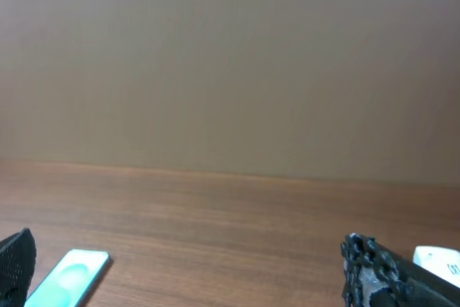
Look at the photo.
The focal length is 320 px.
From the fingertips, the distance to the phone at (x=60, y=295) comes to 37.3 cm.
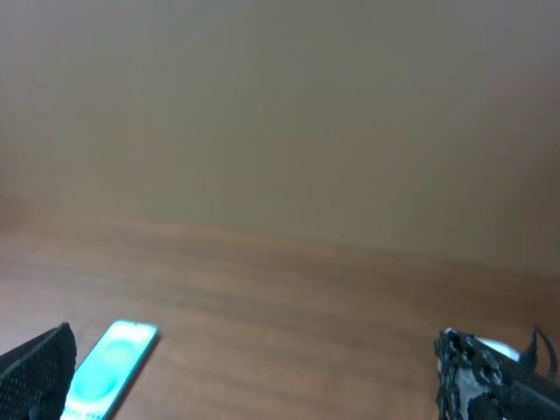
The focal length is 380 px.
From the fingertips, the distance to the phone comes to 42.5 cm.
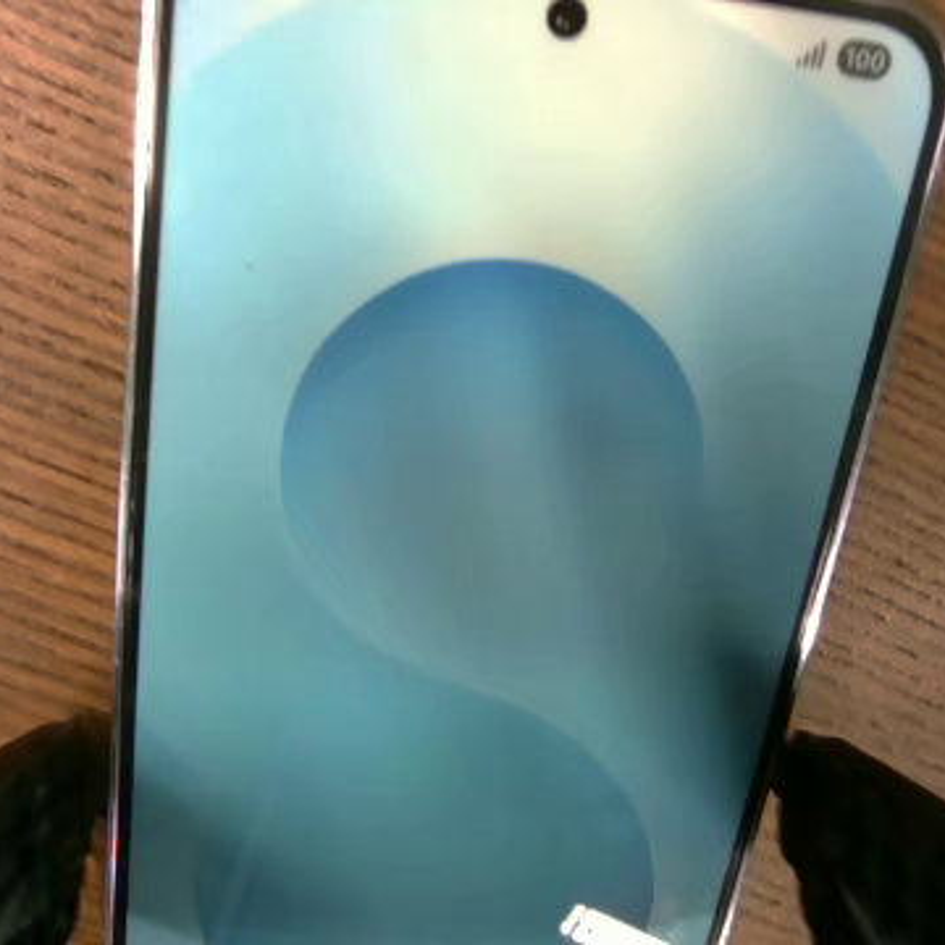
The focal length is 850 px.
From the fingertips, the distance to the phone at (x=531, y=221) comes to 6.0 cm.
